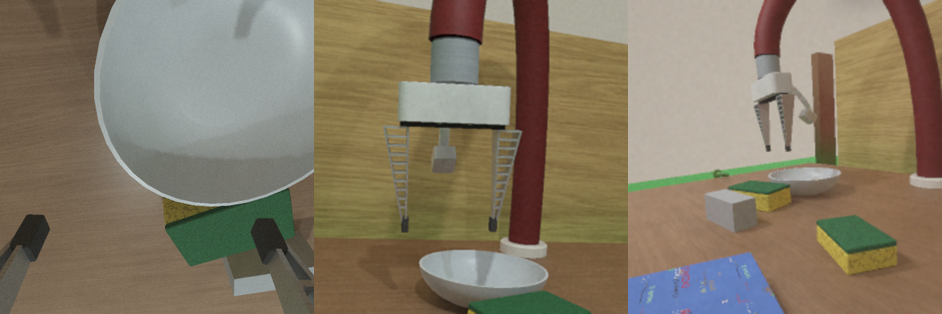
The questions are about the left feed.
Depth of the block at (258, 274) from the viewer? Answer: 9.3in
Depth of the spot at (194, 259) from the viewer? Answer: 8.8in
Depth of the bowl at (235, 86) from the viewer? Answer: 6.3in
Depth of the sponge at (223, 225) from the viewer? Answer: 7.7in
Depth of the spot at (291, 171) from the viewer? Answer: 6.6in
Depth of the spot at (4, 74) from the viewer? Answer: 6.0in
